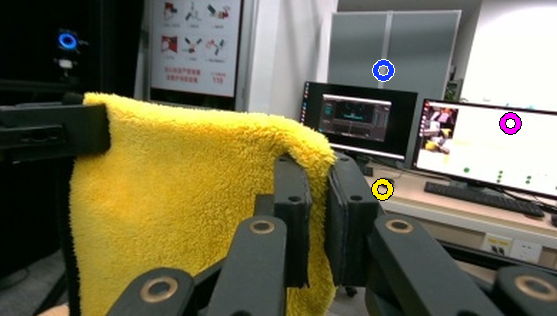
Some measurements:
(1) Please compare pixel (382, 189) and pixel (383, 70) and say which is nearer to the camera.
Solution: Pixel (382, 189).
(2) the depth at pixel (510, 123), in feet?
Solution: ~4.4 ft.
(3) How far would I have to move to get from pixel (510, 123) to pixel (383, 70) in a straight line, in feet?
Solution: ~2.4 ft.
